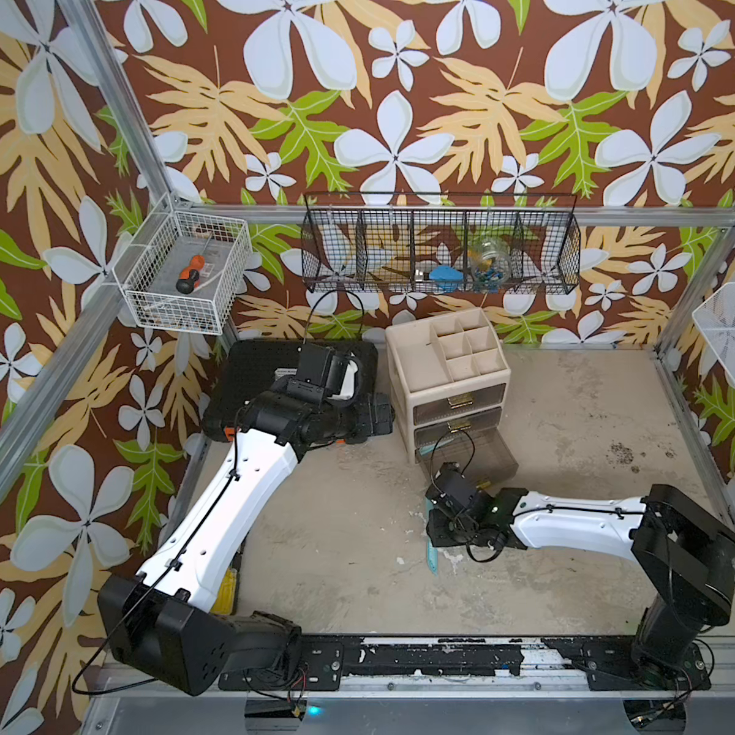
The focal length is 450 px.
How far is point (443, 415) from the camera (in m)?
0.873
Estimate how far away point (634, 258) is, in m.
1.061
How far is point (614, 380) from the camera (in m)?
1.190
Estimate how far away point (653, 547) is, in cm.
46.1
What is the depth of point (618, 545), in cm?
50.1
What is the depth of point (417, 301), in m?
1.164
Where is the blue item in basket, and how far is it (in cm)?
(446, 276), 96.9 cm
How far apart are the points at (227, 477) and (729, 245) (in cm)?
110.8
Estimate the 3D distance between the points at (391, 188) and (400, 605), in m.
0.819
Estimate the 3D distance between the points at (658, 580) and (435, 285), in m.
0.669
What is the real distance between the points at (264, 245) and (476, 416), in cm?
62.3
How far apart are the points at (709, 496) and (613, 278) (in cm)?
54.4
